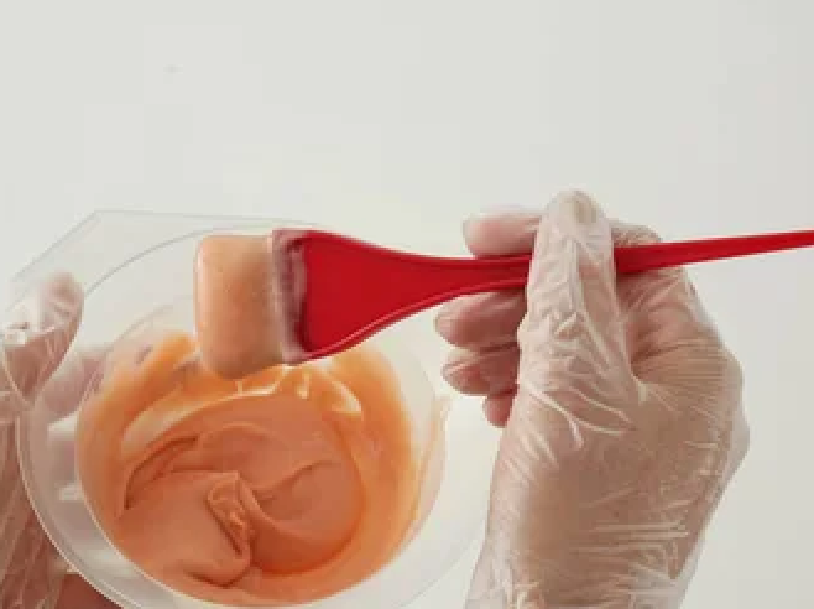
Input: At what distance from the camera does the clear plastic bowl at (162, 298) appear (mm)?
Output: 585 millimetres.
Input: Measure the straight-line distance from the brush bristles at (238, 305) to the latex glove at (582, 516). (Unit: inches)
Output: 4.7 inches.
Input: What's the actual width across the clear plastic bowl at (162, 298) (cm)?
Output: 13.4 centimetres.
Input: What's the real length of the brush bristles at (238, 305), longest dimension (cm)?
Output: 4.1 centimetres.
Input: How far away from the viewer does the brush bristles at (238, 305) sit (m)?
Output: 0.526 metres.
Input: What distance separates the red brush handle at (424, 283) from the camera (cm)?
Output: 53.7 centimetres.
